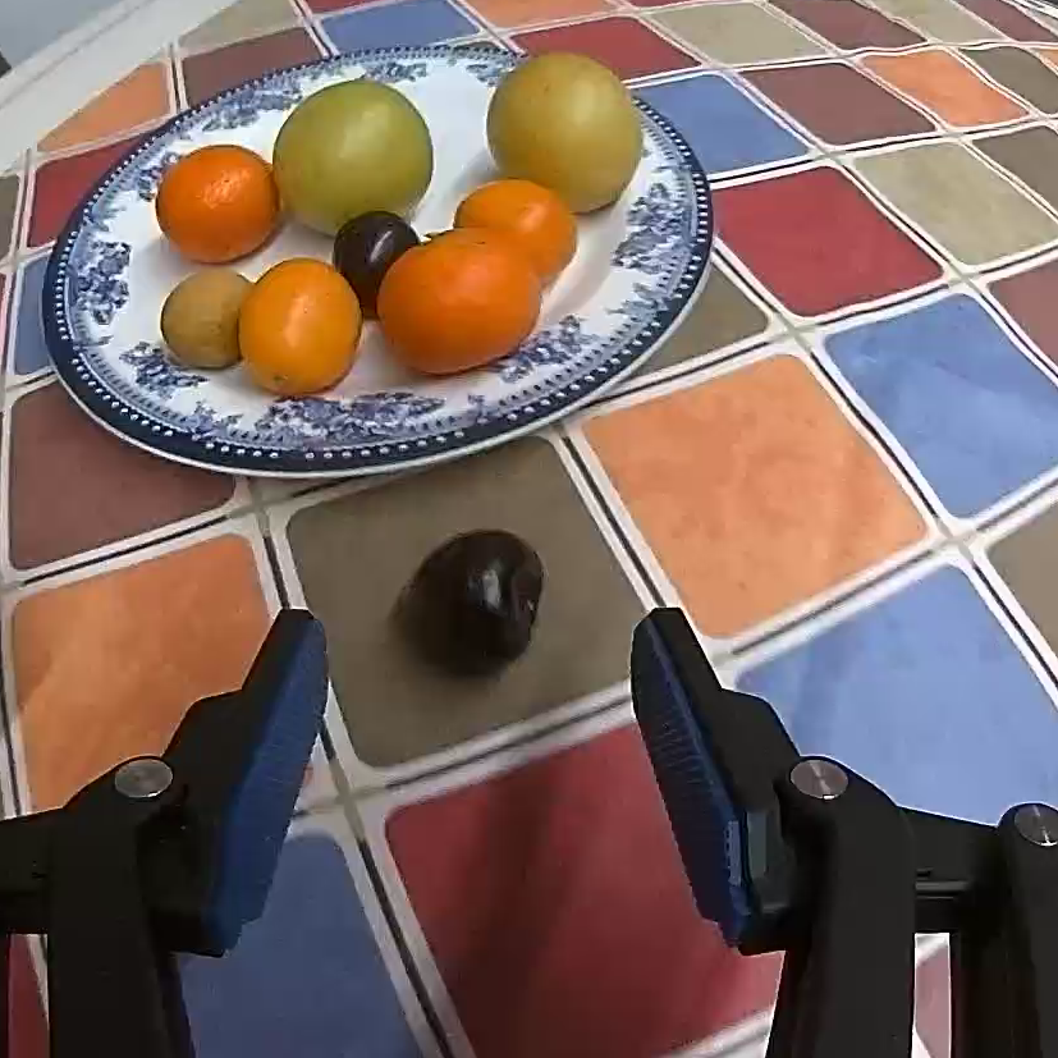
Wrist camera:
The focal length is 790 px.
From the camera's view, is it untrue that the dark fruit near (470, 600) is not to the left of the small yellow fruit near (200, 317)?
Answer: No.
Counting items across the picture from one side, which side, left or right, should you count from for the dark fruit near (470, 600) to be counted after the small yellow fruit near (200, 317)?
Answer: Left.
